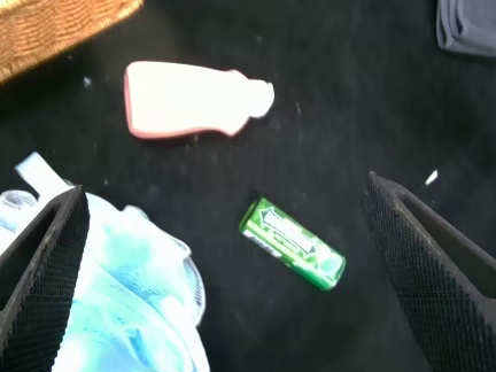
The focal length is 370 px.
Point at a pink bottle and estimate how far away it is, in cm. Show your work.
Pixel: (185, 99)
Edges: (199, 67), (199, 131)
Size in the image = 131 - 67 = 64 px
True size ≈ 4.7 cm
Distance = focal length · true size / size in the image = 370 · 4.7 / 64 = 27.2 cm
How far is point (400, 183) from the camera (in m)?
0.332
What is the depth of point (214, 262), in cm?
26.5
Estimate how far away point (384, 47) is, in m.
0.369
